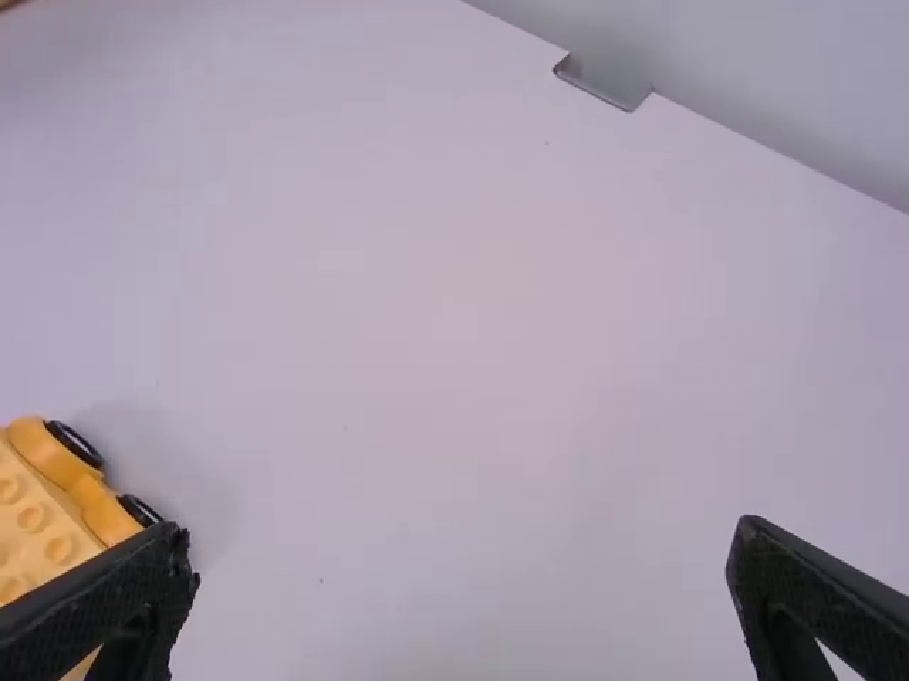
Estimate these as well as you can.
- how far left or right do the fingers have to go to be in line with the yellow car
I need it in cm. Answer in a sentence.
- I need to move sideways to line up with the yellow car, and the move is 14 centimeters to the left.
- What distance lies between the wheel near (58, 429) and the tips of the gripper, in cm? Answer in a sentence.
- From the end effector fingertips to the wheel near (58, 429) it is 20 centimeters.
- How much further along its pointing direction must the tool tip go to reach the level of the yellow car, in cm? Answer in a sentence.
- For the fingertips to be even with the yellow car, the arm must advance 8 centimeters.
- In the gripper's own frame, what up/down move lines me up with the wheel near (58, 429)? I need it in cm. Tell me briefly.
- Go 5 centimeters down.
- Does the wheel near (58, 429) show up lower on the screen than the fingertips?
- No.
